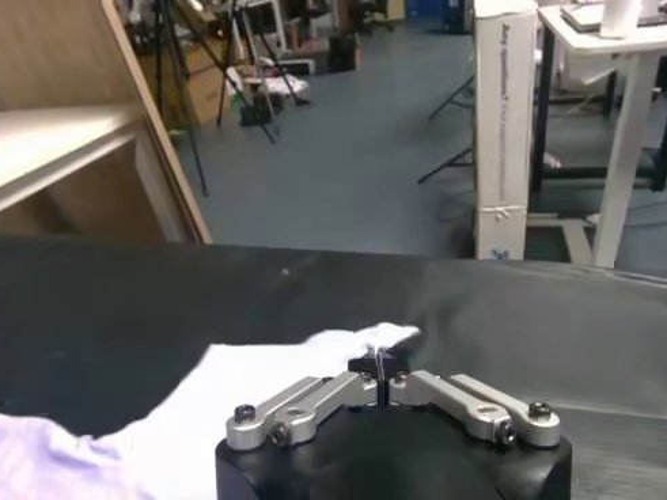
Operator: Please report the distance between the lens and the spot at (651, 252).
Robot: 1.54 m
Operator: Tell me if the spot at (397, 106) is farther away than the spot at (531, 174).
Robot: yep
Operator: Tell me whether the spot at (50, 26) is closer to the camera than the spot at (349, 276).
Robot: nope
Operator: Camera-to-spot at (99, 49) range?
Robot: 1.34 m
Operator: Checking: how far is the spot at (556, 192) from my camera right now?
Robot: 2.00 m
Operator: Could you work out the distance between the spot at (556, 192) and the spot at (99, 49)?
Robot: 1.86 m
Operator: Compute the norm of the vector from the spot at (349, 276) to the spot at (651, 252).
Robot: 1.62 m
